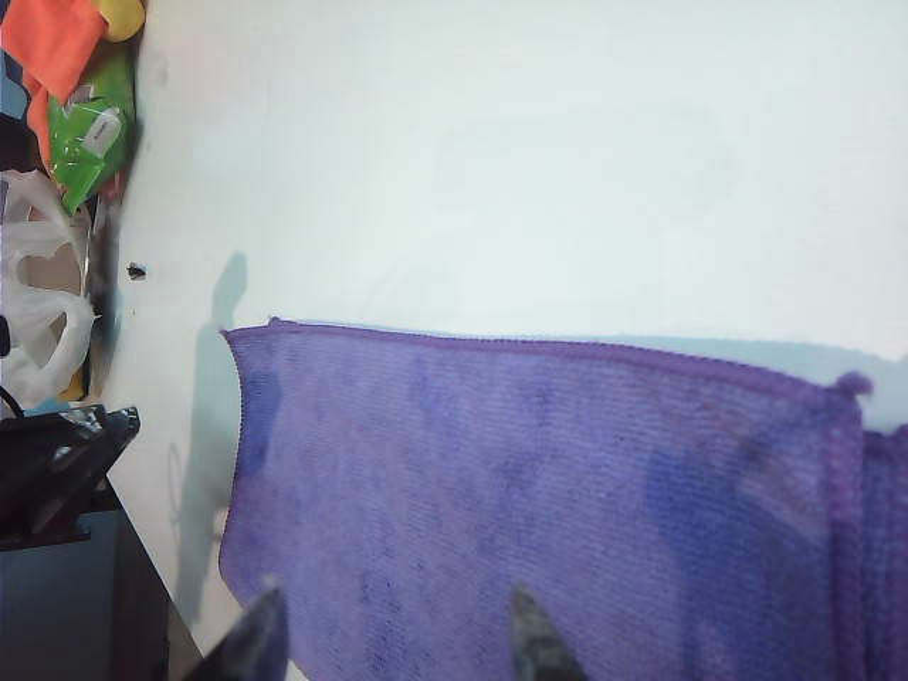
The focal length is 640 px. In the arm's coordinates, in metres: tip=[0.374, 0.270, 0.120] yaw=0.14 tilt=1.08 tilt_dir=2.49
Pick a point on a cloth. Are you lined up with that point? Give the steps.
Cloth: at (670, 497)
Spot straight below the gripper: (696, 543)
Offset right in the image ≈ -0.006 m
Offset up in the image ≈ 0.010 m
Image right, in the arm's axes = (cos(yaw), sin(yaw)) = (cos(0.14), sin(0.14)) = (0.990, 0.140)
Image up, in the arm's axes = (-sin(yaw), cos(yaw)) = (-0.140, 0.990)
Move = offset right * image right + offset up * image up = -0.006 * (0.990, 0.140) + 0.010 * (-0.140, 0.990) = (-0.007, 0.009) m
Target = tip + move = (0.374, 0.270) + (-0.007, 0.009) = (0.367, 0.279) m
Length of the move = sqrt((-0.007)^2 + 0.009^2) = 0.011 m
Lined up (within 0.02 m)? 0.011 < 0.02, so yes
